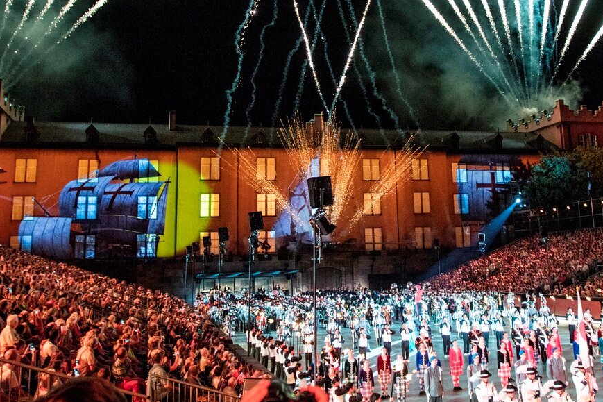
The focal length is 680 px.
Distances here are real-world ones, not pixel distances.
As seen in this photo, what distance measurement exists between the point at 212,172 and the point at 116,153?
764 centimetres

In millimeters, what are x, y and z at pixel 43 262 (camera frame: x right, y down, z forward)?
(-11971, 2688, 34714)

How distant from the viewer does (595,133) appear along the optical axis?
2477 inches

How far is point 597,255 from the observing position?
40.1 m

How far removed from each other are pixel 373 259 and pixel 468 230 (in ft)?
39.4

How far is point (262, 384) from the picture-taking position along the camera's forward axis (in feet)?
8.70

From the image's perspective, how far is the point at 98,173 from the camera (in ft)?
168

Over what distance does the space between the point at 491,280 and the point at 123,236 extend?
82.9 ft

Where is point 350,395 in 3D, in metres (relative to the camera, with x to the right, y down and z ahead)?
(1.08, 3.96, 14.74)

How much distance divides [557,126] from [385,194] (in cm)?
1887

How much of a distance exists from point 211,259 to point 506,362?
109ft

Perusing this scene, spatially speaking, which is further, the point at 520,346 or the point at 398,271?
the point at 398,271

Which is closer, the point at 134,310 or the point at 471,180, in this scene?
the point at 134,310

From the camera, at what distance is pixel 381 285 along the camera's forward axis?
2013 inches

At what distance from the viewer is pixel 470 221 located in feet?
194

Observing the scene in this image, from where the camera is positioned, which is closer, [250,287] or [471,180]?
[250,287]

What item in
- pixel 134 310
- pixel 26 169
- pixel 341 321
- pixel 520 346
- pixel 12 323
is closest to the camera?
pixel 12 323

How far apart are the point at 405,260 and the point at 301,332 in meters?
26.1

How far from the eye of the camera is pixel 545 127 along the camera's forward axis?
64.6 m

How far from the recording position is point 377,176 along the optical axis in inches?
2359

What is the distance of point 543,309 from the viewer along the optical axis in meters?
31.4

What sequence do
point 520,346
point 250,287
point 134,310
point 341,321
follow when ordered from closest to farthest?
point 520,346
point 134,310
point 341,321
point 250,287

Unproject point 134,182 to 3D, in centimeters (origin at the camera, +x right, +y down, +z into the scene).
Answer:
(-1146, -151, 5004)
